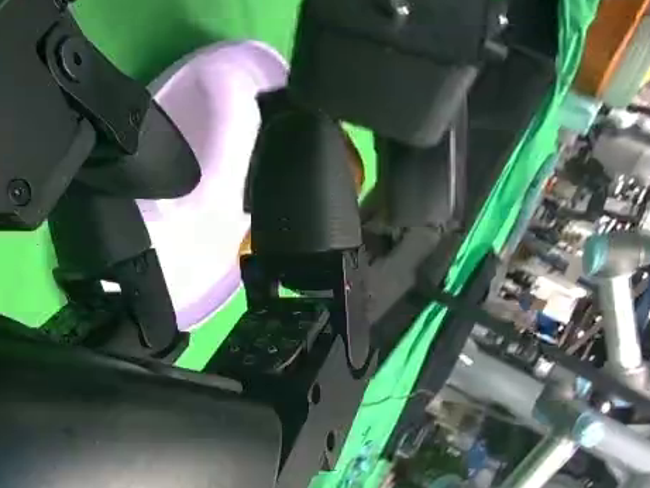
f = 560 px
Query: Range to pixel (200, 93)? Answer in a sentence.
Result: I'd say 297 mm.
Query: Range to pixel (92, 24)? Answer in a sentence.
Result: I'd say 232 mm.
Query: Range to pixel (446, 71)? Answer in a sentence.
Result: I'd say 147 mm.
Query: Range to pixel (356, 109)? Answer in a sentence.
Result: I'd say 157 mm.
Query: Range to pixel (233, 189)? Answer in a sentence.
Result: I'd say 359 mm.
Query: Range to pixel (440, 45)? Answer in a sentence.
Result: I'd say 147 mm.
Query: distance camera pixel (465, 65)
Tell me briefly.
Result: Roughly 147 mm.
